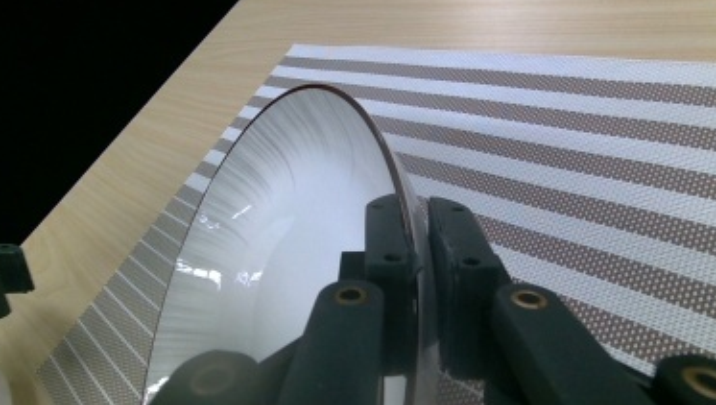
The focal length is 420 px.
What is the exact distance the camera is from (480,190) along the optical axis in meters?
0.198

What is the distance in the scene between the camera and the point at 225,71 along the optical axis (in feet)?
1.292

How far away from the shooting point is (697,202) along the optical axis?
0.498 feet

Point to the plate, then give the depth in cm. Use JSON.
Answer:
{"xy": [260, 256], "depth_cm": 19.8}

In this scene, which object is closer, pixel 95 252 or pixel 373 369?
pixel 373 369

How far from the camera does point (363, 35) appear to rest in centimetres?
32.2

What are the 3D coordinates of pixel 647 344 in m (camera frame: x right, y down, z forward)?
(0.098, 0.048, 0.135)

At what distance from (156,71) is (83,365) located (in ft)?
3.341

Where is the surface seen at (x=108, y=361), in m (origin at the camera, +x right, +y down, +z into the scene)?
(-0.147, 0.094, 0.251)

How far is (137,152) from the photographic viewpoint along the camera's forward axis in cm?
38.3

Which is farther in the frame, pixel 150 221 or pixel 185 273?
pixel 150 221

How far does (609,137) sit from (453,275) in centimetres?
14.8

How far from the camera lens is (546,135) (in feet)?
0.651

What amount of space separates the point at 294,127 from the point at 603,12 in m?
0.186

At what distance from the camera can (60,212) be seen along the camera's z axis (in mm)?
387

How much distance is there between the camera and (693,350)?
5.07 inches

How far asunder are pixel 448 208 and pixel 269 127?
103 mm

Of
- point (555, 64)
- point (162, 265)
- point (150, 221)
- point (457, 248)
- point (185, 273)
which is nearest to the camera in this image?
point (457, 248)
